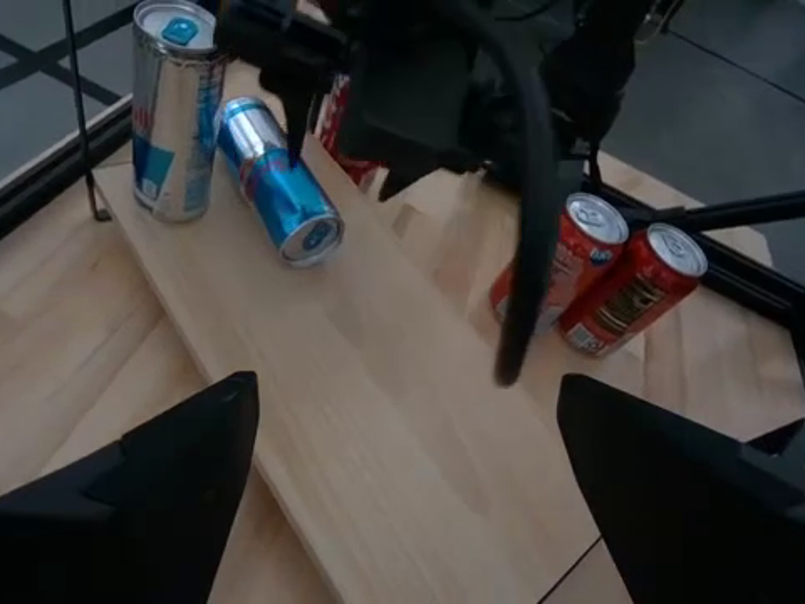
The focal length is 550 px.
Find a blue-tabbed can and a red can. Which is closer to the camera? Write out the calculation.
Blue-tabbed can: at (284, 193), depth ≈ 37.6 cm
Red can: at (659, 269), depth ≈ 41.6 cm
Depths: 37.6 < 41.6
Closer to the camera: blue-tabbed can
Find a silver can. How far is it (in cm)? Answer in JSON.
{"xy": [180, 66], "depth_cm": 30.0}
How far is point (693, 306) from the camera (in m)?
0.607
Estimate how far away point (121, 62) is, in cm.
186.1
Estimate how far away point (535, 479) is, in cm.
36.0
